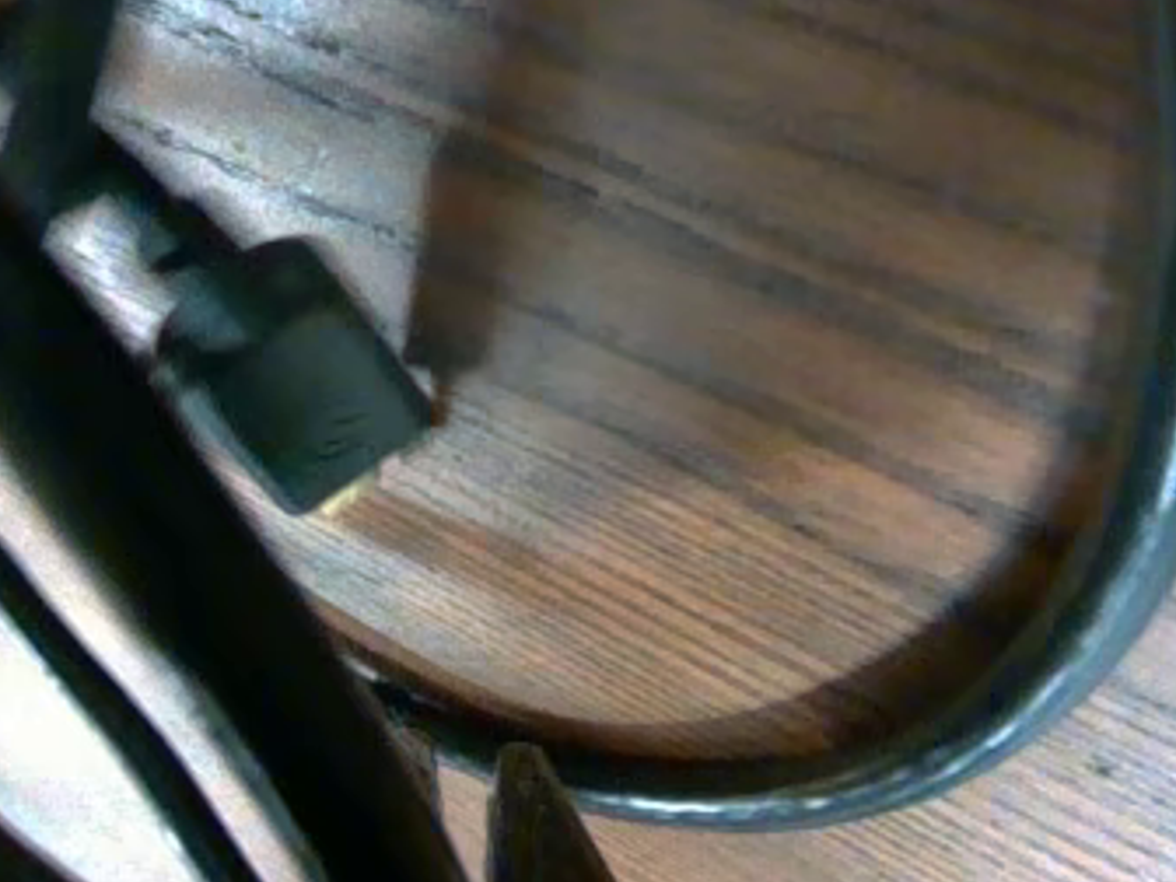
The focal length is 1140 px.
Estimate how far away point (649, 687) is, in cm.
10.7
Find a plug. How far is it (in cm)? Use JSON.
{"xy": [281, 369], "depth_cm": 8.7}
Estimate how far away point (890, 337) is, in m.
0.069
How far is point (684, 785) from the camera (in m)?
0.111
